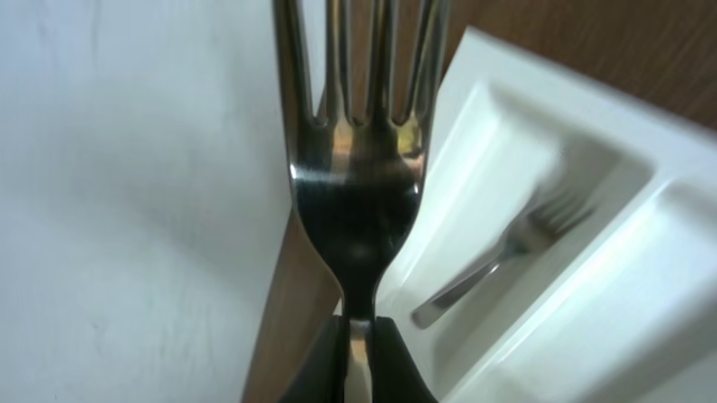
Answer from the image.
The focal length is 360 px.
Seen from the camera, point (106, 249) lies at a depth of 26.8 centimeters.
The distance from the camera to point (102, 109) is 21.0 centimeters.
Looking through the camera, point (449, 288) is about 30.6 centimeters away.
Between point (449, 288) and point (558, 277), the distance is 8.9 centimeters.
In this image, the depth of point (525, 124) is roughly 23.6 centimeters.
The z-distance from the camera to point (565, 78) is 17.8 centimeters.
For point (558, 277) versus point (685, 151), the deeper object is point (558, 277).
